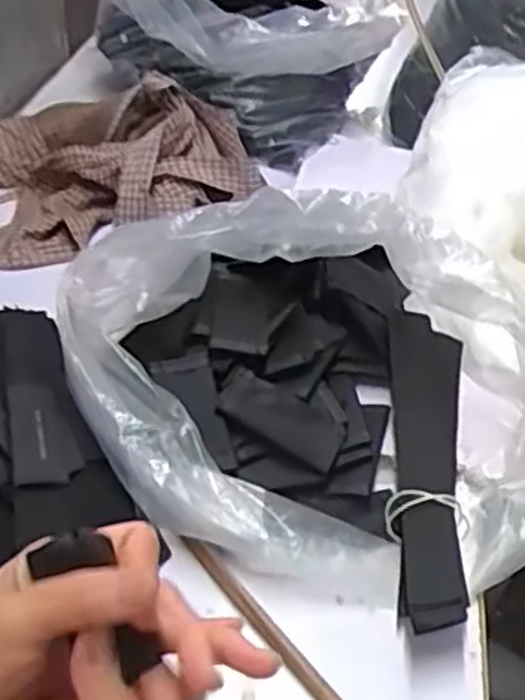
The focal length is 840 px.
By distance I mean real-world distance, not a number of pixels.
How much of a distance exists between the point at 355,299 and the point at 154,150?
12.32 inches

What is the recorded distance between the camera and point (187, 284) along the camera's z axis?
740 mm

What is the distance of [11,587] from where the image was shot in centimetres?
33.1

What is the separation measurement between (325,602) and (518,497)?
0.542 feet

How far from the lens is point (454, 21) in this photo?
1.088m

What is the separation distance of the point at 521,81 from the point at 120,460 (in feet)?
1.854

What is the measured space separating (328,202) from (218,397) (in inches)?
6.99

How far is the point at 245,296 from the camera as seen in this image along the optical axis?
0.752 meters

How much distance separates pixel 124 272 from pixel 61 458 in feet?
0.541

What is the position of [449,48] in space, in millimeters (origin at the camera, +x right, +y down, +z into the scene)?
(246, -393, 1107)

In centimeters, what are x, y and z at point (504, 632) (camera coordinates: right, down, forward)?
(38.9, 45.3, 129.5)

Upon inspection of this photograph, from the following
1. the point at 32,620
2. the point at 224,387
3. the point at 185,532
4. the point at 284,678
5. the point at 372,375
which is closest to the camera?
the point at 32,620

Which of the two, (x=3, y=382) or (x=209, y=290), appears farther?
(x=209, y=290)

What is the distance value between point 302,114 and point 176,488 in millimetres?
645

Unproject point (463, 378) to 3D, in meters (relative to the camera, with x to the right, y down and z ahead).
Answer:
(0.189, 0.026, 0.778)

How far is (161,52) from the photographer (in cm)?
108.9

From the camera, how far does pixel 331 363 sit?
2.416ft

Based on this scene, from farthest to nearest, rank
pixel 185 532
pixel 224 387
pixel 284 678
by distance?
1. pixel 224 387
2. pixel 185 532
3. pixel 284 678

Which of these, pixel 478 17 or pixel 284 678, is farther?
pixel 478 17

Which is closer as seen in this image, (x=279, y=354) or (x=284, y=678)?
(x=284, y=678)

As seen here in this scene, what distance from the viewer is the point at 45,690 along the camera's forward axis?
1.144ft

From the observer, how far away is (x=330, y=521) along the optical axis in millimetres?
644

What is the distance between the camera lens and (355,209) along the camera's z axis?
26.32 inches
